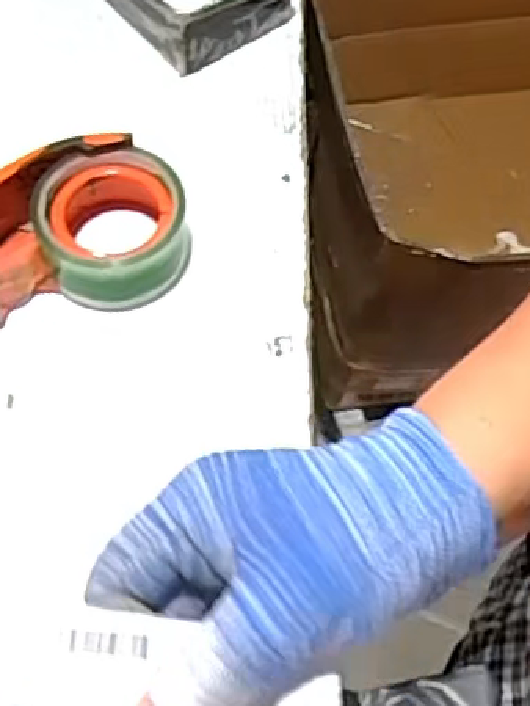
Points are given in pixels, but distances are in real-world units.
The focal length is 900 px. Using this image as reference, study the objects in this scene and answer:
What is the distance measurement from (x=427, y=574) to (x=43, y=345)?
31.1 cm

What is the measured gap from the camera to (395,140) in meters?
1.381

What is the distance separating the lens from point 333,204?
3.347 feet

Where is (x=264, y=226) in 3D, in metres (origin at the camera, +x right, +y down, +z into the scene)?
(-0.001, -0.082, 0.574)

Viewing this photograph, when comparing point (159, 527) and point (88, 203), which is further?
point (88, 203)

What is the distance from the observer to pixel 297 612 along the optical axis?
26.2cm

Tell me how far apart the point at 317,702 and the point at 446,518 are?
0.067 metres

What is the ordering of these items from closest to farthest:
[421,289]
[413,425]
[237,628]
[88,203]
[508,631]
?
[237,628], [413,425], [508,631], [88,203], [421,289]

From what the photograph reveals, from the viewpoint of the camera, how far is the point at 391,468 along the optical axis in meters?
0.283

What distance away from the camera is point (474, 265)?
2.793 feet

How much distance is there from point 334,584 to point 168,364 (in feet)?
0.923

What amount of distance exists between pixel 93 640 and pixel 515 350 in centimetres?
16.9

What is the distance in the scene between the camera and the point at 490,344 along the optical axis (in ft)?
1.073

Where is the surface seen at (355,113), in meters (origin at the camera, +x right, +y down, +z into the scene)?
(0.139, -0.368, 1.356)

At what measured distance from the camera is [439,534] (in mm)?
279

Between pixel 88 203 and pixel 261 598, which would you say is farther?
pixel 88 203

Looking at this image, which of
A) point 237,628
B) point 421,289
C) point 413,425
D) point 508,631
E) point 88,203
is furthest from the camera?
point 421,289

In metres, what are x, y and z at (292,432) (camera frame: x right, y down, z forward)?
(0.015, 0.043, 0.512)

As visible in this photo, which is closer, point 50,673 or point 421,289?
point 50,673

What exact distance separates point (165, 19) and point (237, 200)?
0.133 meters

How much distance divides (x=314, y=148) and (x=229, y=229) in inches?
17.74

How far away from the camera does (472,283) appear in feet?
2.855

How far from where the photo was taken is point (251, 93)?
613 millimetres
